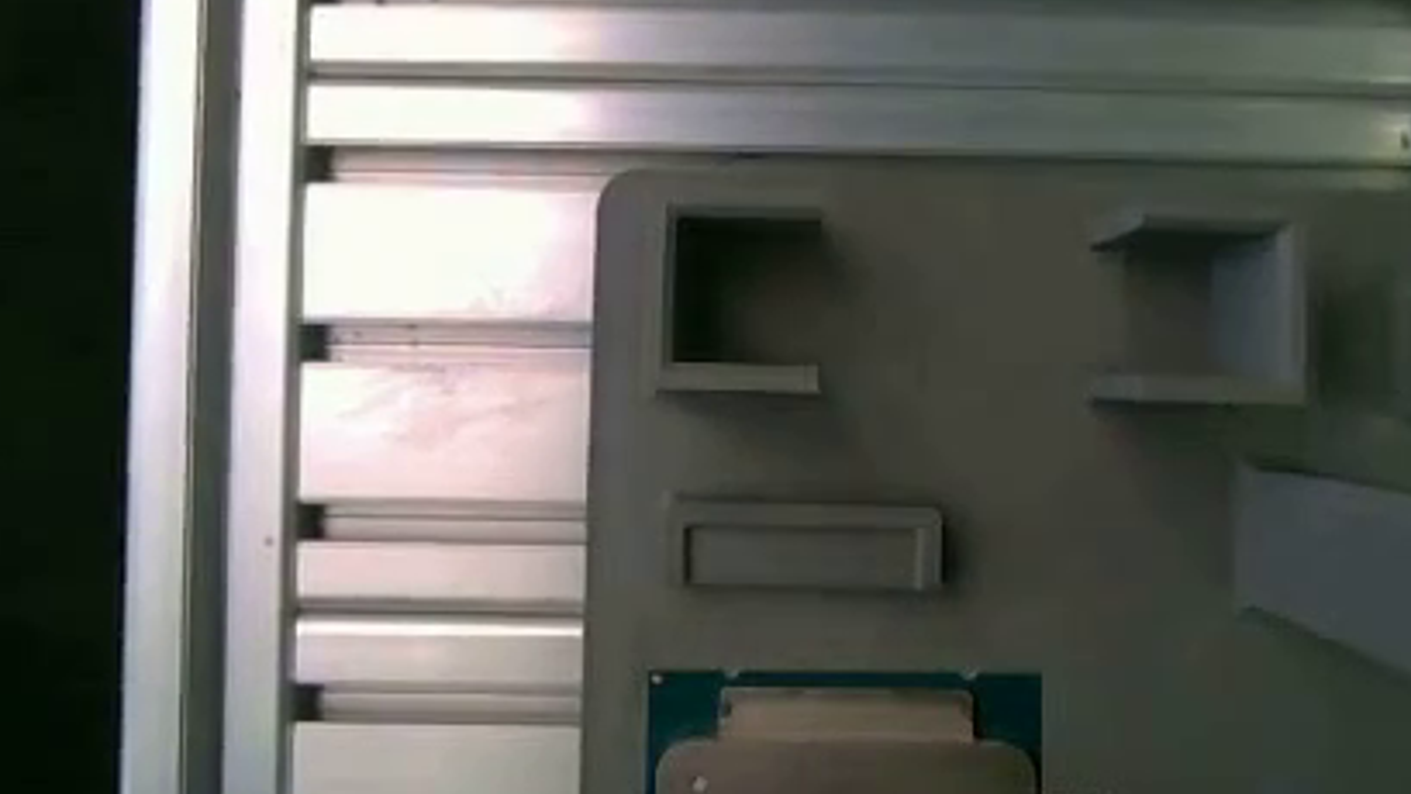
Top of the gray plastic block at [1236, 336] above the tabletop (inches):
1.8
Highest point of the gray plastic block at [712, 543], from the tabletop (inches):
0.7
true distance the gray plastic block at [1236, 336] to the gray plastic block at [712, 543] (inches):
4.6
